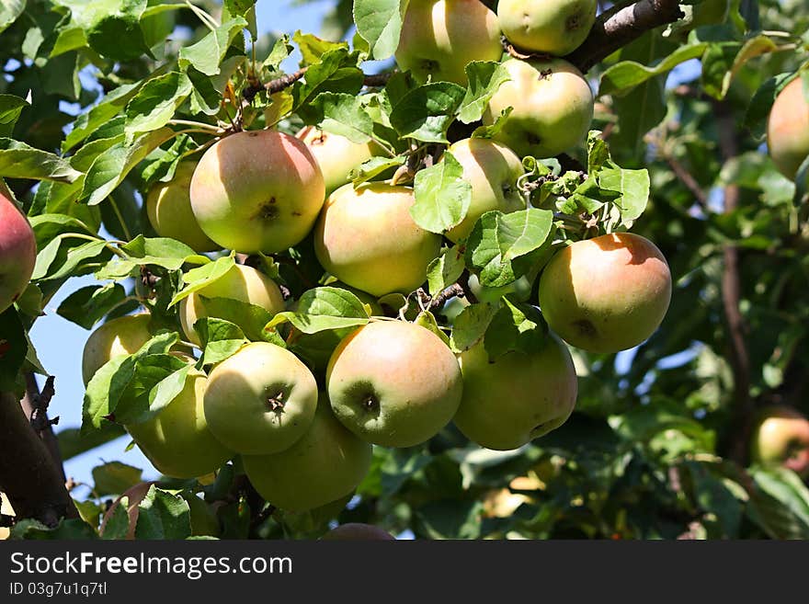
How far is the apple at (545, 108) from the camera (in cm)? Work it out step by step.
Edges: (483, 114), (593, 114)
Real span: about 5.7 cm
Apparent span = 593 - 483 = 110 px
Focal length: about 3960 px
Depth = focal length * real span / apparent span = 3960 * 5.7 / 110 = 205.2 cm
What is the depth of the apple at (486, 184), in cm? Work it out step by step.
Edges: (466, 138), (465, 238)
Real span: about 5.1 cm
Apparent span = sqrt((466 - 465)^2 + (238 - 138)^2) = 100 px
Depth = focal length * real span / apparent span = 3960 * 5.1 / 100 = 202.0 cm
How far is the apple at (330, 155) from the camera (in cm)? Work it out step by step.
Edges: (305, 126), (338, 187)
Real span: about 3.6 cm
Apparent span = sqrt((338 - 305)^2 + (187 - 126)^2) = 69 px
Depth = focal length * real span / apparent span = 3960 * 3.6 / 69 = 206.6 cm
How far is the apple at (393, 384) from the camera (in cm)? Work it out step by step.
Edges: (326, 384), (462, 384)
Real span: about 6.8 cm
Apparent span = 462 - 326 = 136 px
Depth = focal length * real span / apparent span = 3960 * 6.8 / 136 = 198.0 cm
